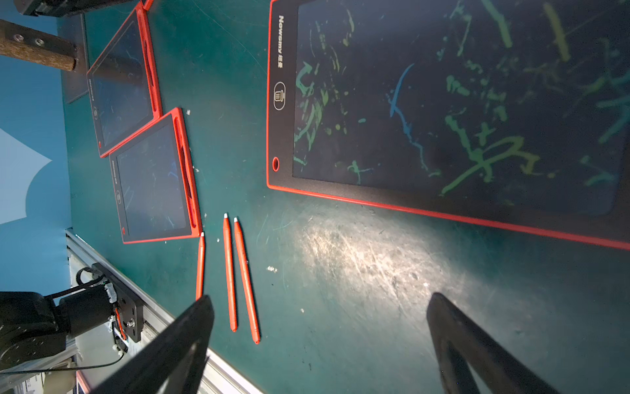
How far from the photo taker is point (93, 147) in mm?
422

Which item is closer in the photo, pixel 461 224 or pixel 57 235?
pixel 461 224

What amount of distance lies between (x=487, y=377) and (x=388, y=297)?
8.9cm

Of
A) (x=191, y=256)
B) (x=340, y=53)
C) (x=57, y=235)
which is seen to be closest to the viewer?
(x=340, y=53)

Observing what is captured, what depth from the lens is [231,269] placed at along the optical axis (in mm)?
234

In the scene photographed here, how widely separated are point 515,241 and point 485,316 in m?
0.044

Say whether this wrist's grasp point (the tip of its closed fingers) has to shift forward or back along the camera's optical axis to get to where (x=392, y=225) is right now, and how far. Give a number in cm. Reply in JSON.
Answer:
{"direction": "forward", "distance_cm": 5.2}

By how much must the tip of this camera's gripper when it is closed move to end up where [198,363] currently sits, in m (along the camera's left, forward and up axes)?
(0.047, -0.008, -0.015)

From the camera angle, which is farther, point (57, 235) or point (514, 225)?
point (57, 235)

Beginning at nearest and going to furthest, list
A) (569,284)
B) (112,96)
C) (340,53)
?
(569,284), (340,53), (112,96)

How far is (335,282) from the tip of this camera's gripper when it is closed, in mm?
82

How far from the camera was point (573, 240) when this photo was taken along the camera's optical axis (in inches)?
4.14

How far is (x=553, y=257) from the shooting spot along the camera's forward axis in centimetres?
10.9

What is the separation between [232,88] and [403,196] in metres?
0.181

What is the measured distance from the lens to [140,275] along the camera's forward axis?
1.169 feet

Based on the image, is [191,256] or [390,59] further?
[191,256]

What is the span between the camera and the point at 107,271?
0.423 metres

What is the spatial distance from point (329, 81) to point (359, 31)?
1.35 inches

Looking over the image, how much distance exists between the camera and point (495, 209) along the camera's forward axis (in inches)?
4.65

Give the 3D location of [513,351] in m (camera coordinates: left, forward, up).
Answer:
(-0.107, 0.120, -0.085)

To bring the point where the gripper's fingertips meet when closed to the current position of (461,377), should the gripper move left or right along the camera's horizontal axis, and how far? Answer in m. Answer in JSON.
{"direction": "right", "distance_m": 0.051}

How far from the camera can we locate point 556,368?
0.112 m

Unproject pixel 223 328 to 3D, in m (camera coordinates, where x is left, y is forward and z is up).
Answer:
(0.105, 0.253, -0.153)

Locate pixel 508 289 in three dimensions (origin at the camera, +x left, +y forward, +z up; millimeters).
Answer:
(-104, 119, -53)

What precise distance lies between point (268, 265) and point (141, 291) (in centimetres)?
29.8

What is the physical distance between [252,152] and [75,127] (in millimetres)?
526

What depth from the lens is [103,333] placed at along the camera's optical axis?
0.464m
